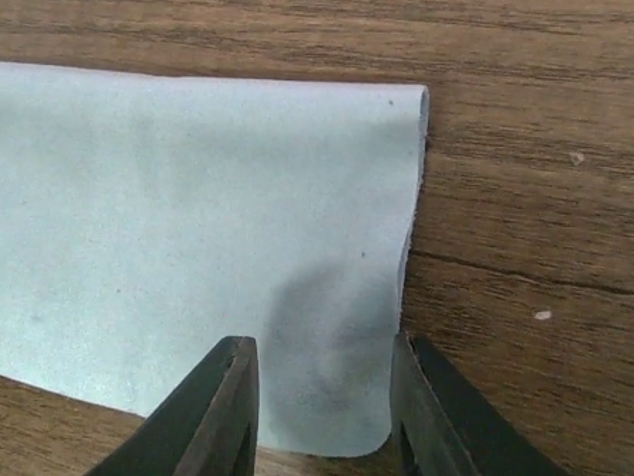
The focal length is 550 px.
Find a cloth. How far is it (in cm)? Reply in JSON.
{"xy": [78, 226], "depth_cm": 12.1}
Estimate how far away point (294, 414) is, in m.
0.102
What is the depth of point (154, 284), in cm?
11.4
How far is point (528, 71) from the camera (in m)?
0.100
